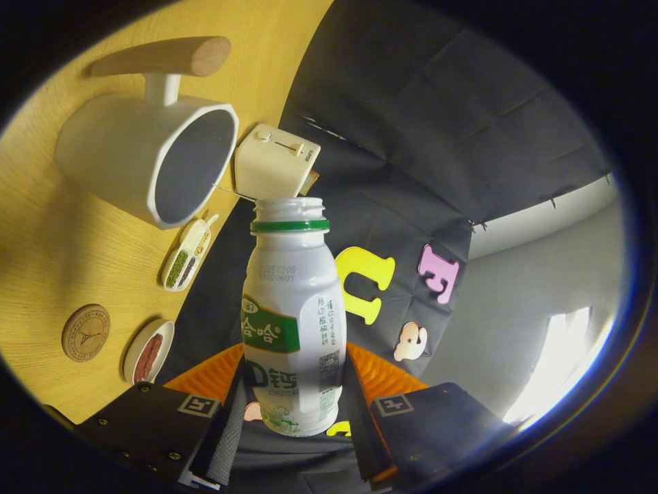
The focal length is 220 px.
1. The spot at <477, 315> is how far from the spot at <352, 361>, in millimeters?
2367 millimeters
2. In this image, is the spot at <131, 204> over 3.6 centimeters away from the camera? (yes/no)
yes
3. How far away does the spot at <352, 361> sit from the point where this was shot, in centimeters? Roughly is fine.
11 centimeters
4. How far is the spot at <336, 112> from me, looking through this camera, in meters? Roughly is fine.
0.83 meters
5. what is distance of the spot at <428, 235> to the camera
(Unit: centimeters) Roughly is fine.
118 centimeters
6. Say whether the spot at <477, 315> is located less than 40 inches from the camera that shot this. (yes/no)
no
